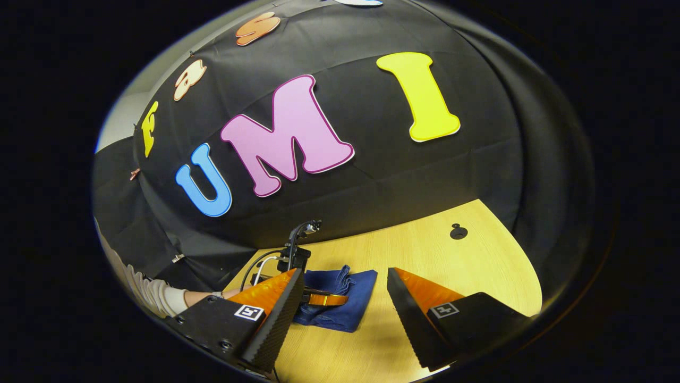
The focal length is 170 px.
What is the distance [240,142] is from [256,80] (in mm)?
227

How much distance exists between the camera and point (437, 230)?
0.437 metres

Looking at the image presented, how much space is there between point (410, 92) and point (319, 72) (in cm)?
23.3

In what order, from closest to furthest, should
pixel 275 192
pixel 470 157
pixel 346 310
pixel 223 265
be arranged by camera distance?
1. pixel 346 310
2. pixel 470 157
3. pixel 275 192
4. pixel 223 265

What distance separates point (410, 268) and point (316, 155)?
41.1cm

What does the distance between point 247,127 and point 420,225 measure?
638 millimetres

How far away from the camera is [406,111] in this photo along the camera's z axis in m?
0.348

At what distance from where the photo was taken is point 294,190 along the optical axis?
0.510 m

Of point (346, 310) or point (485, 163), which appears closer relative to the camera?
point (346, 310)

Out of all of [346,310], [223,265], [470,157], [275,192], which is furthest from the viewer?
[223,265]

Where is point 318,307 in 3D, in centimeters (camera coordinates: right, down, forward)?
(-5.2, 29.5, 31.2)

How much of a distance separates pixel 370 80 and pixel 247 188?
528 mm

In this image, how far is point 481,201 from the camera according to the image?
0.458m

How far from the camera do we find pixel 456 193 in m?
0.462

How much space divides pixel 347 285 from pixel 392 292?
310 millimetres

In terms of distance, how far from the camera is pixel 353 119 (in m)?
0.379

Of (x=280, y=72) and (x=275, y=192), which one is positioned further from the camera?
(x=275, y=192)

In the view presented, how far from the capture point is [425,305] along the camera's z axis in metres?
0.073

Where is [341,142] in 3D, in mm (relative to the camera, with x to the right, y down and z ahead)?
(2, -154, 412)

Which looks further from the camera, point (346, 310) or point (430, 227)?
point (430, 227)

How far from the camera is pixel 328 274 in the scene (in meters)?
0.433

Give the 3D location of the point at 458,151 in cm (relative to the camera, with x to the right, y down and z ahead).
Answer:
(33.4, -14.1, 38.3)

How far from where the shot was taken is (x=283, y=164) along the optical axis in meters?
0.461
